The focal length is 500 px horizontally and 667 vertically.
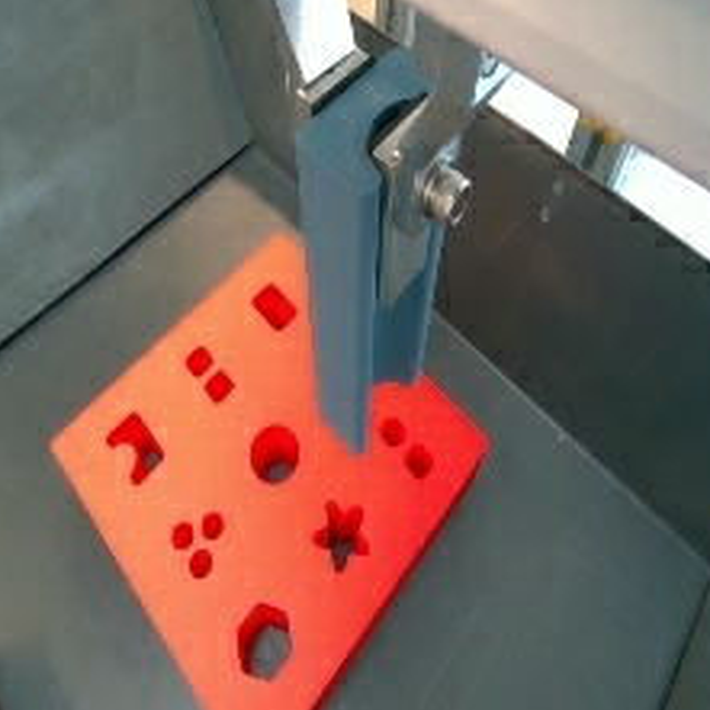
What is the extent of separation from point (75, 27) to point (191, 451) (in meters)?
0.337

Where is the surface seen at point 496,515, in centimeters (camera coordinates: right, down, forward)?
(11.1, 9.5, 39.8)

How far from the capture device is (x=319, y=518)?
339 mm

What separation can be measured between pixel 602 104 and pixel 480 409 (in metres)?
0.384

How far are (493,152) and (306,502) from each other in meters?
0.228

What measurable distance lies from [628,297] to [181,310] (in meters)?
0.367

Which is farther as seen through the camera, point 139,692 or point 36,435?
point 36,435

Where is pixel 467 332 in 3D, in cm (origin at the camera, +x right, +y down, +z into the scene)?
(10.3, -1.6, 46.3)

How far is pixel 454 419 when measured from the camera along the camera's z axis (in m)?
0.376

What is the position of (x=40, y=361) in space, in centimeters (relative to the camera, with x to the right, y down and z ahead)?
(-28.1, 0.4, 43.5)

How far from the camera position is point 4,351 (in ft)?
1.435

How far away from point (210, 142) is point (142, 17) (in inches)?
4.31

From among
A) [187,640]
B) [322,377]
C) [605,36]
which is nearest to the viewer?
[605,36]

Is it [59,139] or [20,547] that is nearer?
[20,547]

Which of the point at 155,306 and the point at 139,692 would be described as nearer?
the point at 139,692

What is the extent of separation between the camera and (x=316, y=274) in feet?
0.466

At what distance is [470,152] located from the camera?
376 mm

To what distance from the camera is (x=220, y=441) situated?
1.179 ft

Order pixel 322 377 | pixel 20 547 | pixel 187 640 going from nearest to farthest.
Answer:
pixel 322 377 → pixel 187 640 → pixel 20 547

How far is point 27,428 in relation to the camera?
40.7 centimetres

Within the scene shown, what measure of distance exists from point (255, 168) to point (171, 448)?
0.286 m

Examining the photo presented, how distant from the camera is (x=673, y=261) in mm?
300

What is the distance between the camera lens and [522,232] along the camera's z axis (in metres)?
0.373
